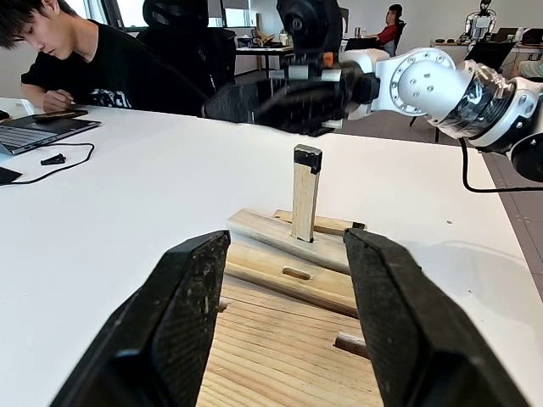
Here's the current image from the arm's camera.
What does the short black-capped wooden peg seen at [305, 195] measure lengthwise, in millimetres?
109 millimetres end to end.

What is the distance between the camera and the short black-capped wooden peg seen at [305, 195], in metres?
Approximately 0.278 metres.

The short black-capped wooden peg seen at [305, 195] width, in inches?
1.0 inches wide.

